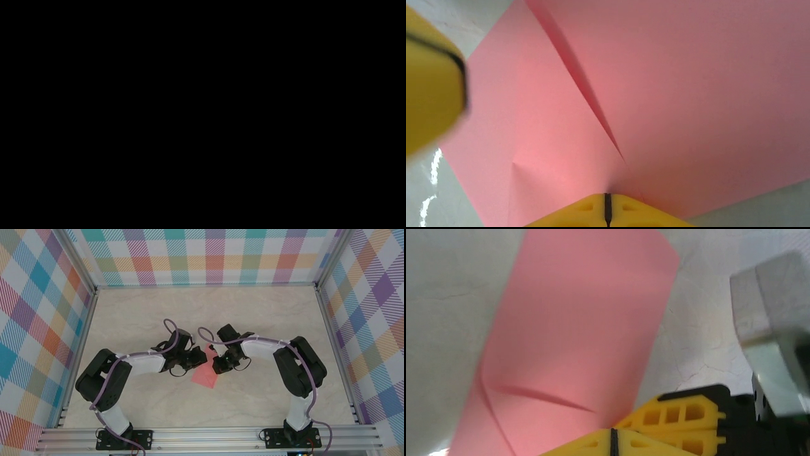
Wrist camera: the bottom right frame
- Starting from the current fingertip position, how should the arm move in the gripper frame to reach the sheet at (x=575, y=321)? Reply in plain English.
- Looks like 1.8 cm to the left, 2.6 cm up and 5.0 cm forward.
